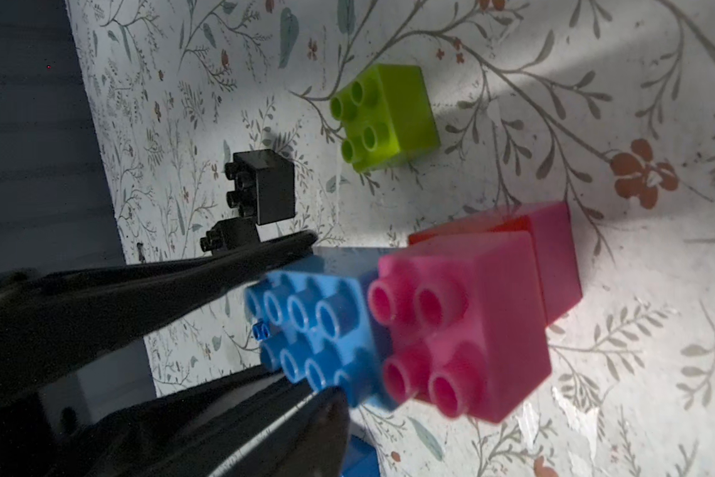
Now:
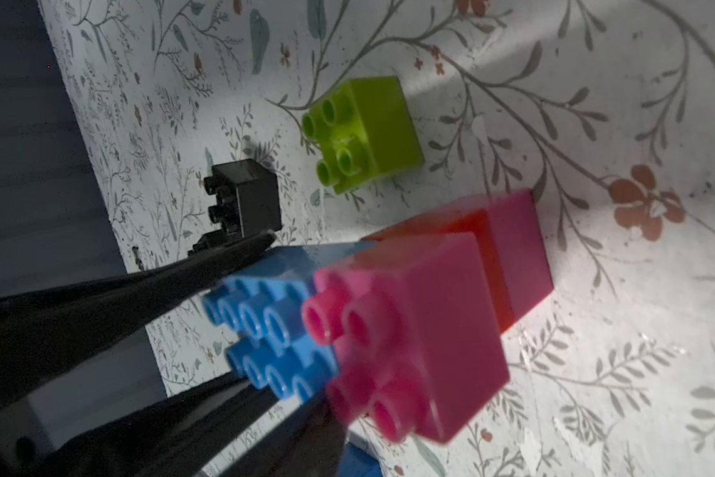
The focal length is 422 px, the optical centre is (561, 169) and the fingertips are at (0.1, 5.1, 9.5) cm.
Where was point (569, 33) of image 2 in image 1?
[579, 23]
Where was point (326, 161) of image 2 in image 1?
[351, 140]
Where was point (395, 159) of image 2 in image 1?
[414, 141]
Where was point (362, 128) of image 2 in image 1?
[387, 111]
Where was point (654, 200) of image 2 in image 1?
[651, 171]
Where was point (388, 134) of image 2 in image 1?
[409, 118]
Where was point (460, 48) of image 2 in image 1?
[480, 38]
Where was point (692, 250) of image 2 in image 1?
[684, 215]
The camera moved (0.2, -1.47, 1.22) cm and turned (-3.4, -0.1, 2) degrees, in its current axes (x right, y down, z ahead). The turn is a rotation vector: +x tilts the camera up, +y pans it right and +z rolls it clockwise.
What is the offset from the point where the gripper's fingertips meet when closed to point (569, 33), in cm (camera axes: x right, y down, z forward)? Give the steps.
Match in image 1: (579, 23)
Lens distortion: small
Corrected for the turn = (579, 23) rotated by (3.4, 0.1, -2) degrees = (574, -6)
Parallax in y = -6 - 33 = -39 px
Pixels from centre = -6 - 169 = -175 px
Depth = (focal length · move down - pixels from centre · move ahead) / parallax = (422 · (-1.47) - (-175) · 1.22) / (-39) = (-620.34 - (-213.5)) / (-39) = -406.84 / (-39) = 10.4 cm
Right of the camera ≈ 0.2 cm
Down from the camera ≈ -3.1 cm
From the fingertips = (right, down, depth) - fingertips = (0.2, -3.1, 10.4) - (0.1, 5.1, 9.5) = (0.1, -8.2, 0.9) cm
Would closing now pinch that exact spot? no
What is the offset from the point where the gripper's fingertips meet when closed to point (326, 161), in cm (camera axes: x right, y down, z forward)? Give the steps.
Match in image 1: (351, 140)
Lens distortion: small
Corrected for the turn = (351, 140) rotated by (3.4, 0.1, -2) degrees = (349, 122)
Parallax in y = 122 - 161 = -39 px
Pixels from centre = 122 - 169 = -47 px
Depth = (focal length · move down - pixels from centre · move ahead) / parallax = (422 · (-1.47) - (-47) · 1.22) / (-39) = (-620.34 - (-57.34)) / (-39) = -563 / (-39) = 14.4 cm
Right of the camera = (x - centre x) · depth / focal length = (326 - 561) · 14.4 / 422 = -8.0 cm
Down from the camera = (y - centre y) · depth / focal length = (161 - 169) · 14.4 / 422 = -0.3 cm
From the fingertips = (right, down, depth) - fingertips = (-8.0, -0.3, 14.4) - (0.1, 5.1, 9.5) = (-8.1, -5.4, 4.9) cm
Would closing now pinch that exact spot? no
